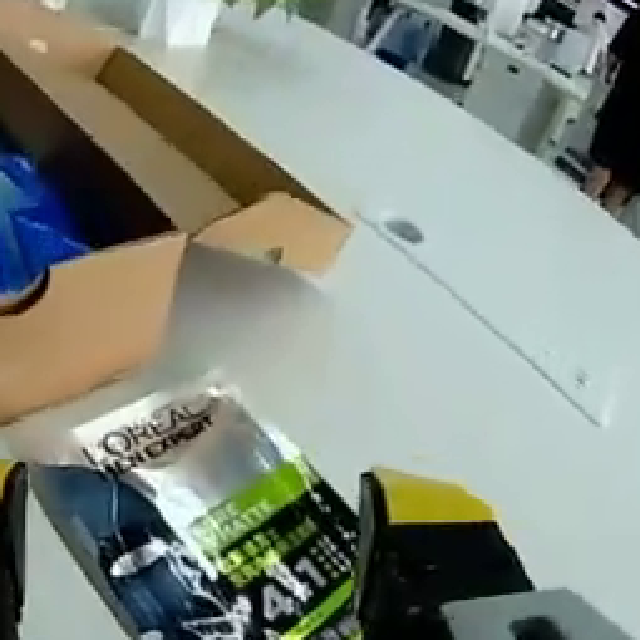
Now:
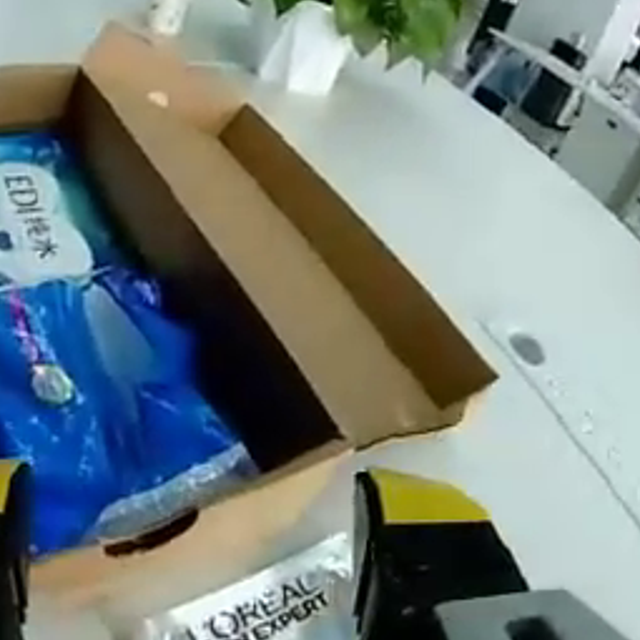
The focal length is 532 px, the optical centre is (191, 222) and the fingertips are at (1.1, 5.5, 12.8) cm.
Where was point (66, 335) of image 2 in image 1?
out of view
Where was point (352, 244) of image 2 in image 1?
[210, 139]
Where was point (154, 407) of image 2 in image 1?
[30, 234]
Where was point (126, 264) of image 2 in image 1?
[10, 152]
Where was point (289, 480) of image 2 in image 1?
[123, 253]
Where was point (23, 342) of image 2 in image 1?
out of view
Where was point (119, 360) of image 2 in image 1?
[2, 211]
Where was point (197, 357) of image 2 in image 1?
[66, 205]
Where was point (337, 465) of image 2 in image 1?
[176, 260]
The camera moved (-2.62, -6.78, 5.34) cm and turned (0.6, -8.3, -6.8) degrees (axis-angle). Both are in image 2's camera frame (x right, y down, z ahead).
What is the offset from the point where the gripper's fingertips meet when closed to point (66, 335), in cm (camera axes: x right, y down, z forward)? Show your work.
In image 1: out of view, so can't triangulate
Estimated depth ≈ 21.6 cm
Right of the camera ≈ -5.2 cm
Down from the camera ≈ 4.7 cm
From the fingertips = (right, down, depth) - fingertips = (-5.2, 4.7, 21.6) - (1.1, 5.5, 12.8) = (-6.3, -0.8, 8.8) cm
Between the fingers? no
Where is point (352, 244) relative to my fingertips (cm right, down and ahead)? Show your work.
In image 1: (210, 139)
Lens distortion: small
With the camera's turn undone = (210, 139) rotated by (-0.6, 8.3, 6.8) degrees = (297, 151)
Parallax in y = 151 - 244 = -93 px
Pixels from centre = 151 - 222 = -71 px
Depth = (focal length · move down - pixels from centre · move ahead) / parallax = (532 · (-6.78) - (-71) · 5.34) / (-93) = (-3606.96 - (-379.14)) / (-93) = -3227.82 / (-93) = 34.7 cm
Right of the camera ≈ 10.9 cm
Down from the camera ≈ 1.5 cm
From the fingertips = (right, down, depth) - fingertips = (10.9, 1.5, 34.7) - (1.1, 5.5, 12.8) = (9.8, -4.0, 21.9) cm
Between the fingers? no
